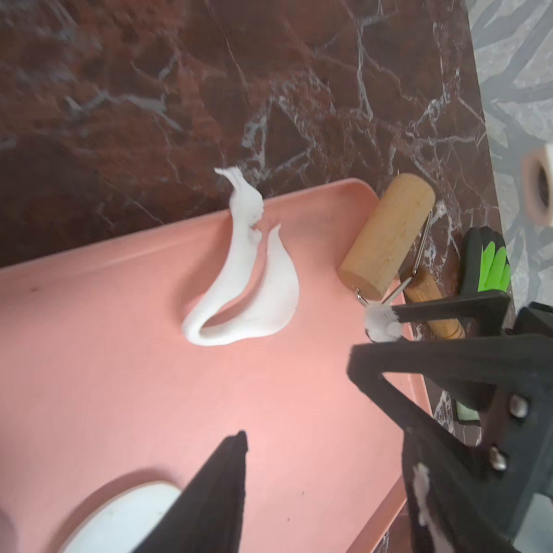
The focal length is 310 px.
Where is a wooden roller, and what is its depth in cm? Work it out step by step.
Position in the image: (369, 267)
Opposite edges: (356, 289), (423, 180)
Span in pixels = √((423 - 356)² + (289 - 180)²) = 128 px
Physical span ≈ 9.7 cm
Distance = focal length × physical span / span in pixels = 310 × 9.7 / 128 = 23.5 cm
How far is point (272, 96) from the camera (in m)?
0.223
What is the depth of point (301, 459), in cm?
22.1
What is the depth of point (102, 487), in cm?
14.7
